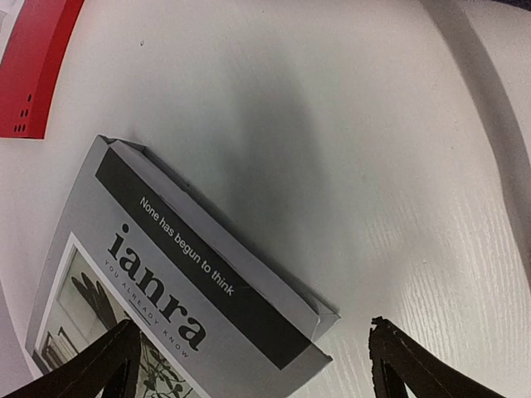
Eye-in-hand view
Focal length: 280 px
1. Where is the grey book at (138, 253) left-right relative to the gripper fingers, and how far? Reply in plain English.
Laterally, the grey book at (138, 253) lies away from the gripper tips by 5.8 cm left.
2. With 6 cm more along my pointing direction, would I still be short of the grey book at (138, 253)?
no
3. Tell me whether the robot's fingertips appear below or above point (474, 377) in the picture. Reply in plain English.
In the picture, the robot's fingertips are above point (474, 377).
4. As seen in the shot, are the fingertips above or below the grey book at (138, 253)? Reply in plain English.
The fingertips appear below the grey book at (138, 253) in the shot.
